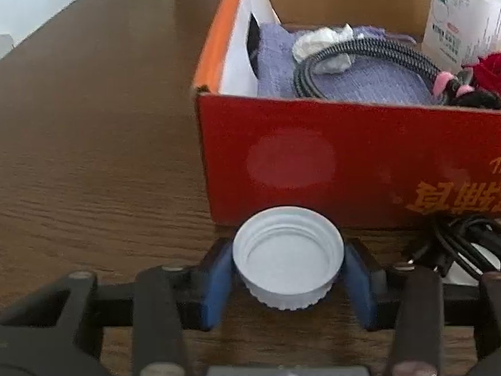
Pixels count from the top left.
[request] Estimate the round white ribbed plastic cap's real width, not how big it looks in the image.
(1) 7.5 centimeters (2) 3.7 centimeters
[reply] 2
[request] What's the depth of the brown wooden counter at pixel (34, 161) in this frame?
(1) 107.0 centimeters (2) 64.0 centimeters (3) 38.3 centimeters (4) 22.9 centimeters
[reply] 4
[request] Give me the direct distance from the round white ribbed plastic cap at pixel (288, 257) to the brown wooden counter.
(1) 34.1 centimeters (2) 64.7 centimeters (3) 17.9 centimeters (4) 9.4 centimeters
[reply] 3
